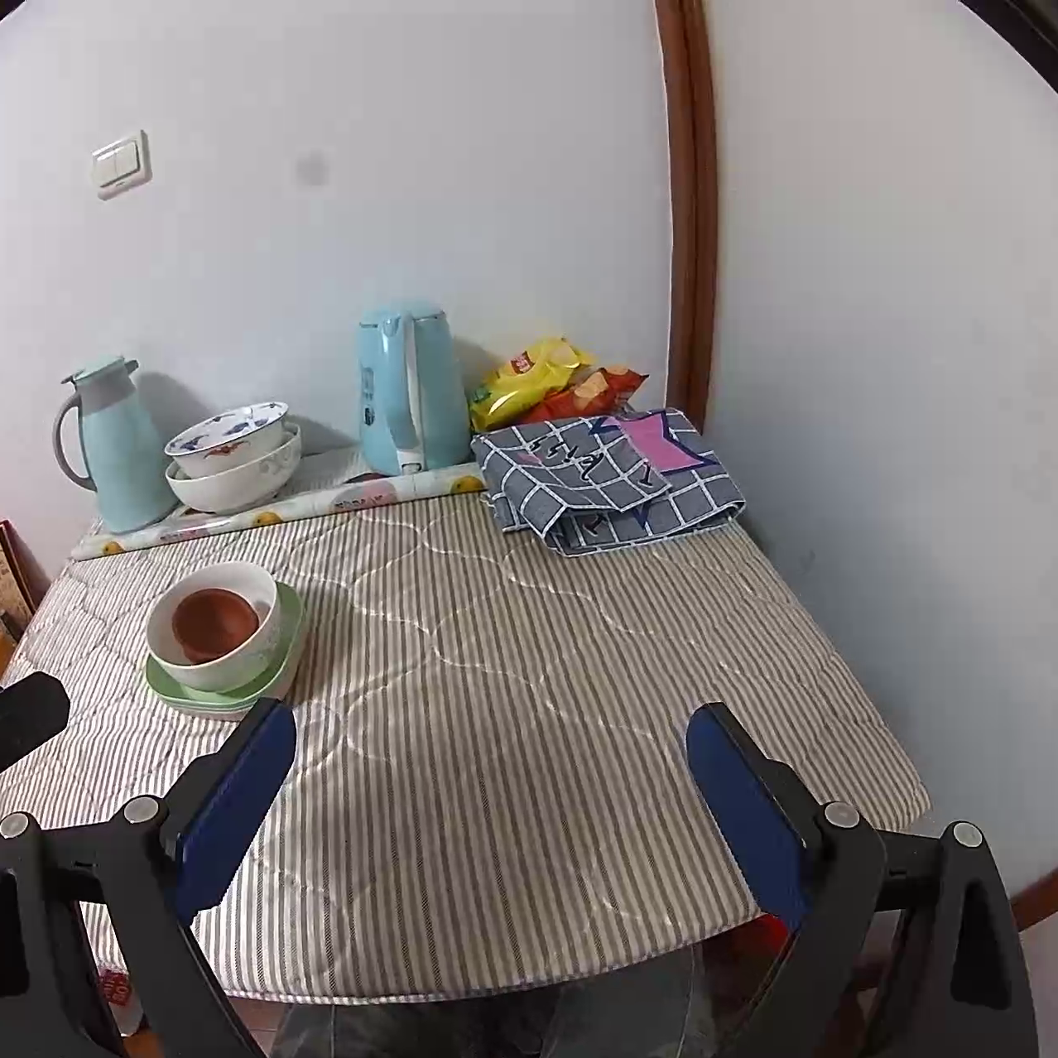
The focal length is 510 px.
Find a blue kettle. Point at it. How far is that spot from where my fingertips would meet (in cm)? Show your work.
Where the fingertips would meet: pixel (497, 704), depth ≈ 12.9 cm
Blue kettle: pixel (420, 349), depth ≈ 54.6 cm
Forward = object depth - fingertip depth = 54.6 - 12.9 = 41.7 cm
Right of the fingertips ≈ -8.6 cm
Down from the fingertips ≈ -28.4 cm
Straight-line distance = √(forward² + right² + down²) = √(41.7² + (-8.6)² + (-28.4)²) = 51.2 cm
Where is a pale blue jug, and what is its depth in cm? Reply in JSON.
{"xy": [120, 439], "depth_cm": 53.0}
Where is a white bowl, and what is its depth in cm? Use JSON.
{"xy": [240, 577], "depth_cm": 39.8}
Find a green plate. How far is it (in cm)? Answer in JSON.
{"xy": [175, 693], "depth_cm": 34.6}
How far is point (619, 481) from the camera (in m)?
0.542
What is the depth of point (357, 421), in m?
0.725
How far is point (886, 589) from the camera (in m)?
0.428
